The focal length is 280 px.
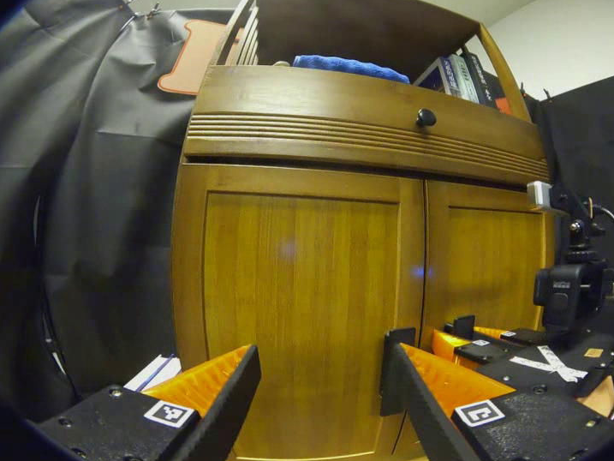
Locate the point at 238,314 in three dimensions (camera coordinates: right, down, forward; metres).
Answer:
(-0.068, 0.094, 0.254)

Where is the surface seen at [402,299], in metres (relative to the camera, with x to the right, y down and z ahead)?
(0.103, 0.086, 0.276)

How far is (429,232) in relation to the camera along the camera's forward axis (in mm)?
285

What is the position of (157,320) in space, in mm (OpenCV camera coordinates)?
(-357, 241, 548)

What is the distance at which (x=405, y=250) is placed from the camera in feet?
0.919

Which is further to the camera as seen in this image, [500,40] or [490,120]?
[500,40]

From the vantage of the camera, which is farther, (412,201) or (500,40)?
(500,40)

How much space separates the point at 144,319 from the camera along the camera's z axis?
0.531 meters

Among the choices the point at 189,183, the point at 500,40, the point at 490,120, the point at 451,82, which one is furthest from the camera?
the point at 500,40

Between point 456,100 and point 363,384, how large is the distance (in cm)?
44.2

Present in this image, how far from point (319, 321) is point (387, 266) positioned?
97 millimetres

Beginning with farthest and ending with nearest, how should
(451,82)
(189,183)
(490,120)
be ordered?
(451,82) > (490,120) > (189,183)

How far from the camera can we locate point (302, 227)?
10.61 inches

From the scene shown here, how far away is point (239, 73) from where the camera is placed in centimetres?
27.5

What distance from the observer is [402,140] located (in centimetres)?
28.8

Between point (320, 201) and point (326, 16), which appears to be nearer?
point (320, 201)

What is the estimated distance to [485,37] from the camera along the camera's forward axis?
38.1 centimetres

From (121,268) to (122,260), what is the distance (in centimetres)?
2.0

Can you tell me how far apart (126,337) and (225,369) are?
1.866 feet

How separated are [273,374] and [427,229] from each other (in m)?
0.248

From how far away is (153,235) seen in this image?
0.556 meters

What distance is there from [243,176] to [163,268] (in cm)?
43.9

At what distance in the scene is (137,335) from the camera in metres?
0.516
